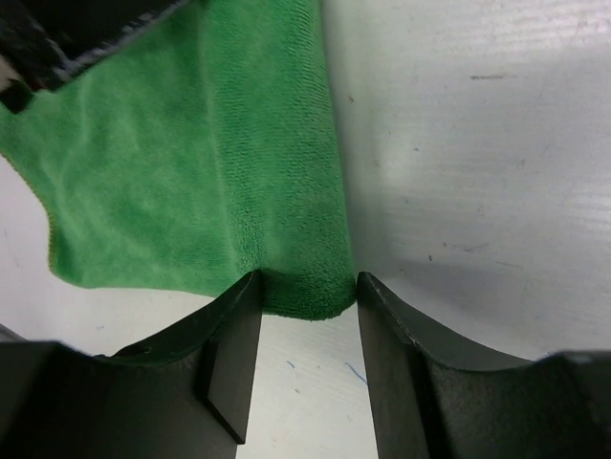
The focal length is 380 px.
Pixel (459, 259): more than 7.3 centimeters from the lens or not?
Yes

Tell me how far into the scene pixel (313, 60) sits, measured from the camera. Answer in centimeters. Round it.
Approximately 14 centimeters

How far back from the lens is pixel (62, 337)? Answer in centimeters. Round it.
Approximately 40 centimeters

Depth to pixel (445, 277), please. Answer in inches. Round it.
Approximately 6 inches

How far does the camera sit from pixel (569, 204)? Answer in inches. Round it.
Approximately 5 inches

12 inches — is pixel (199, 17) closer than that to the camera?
Yes

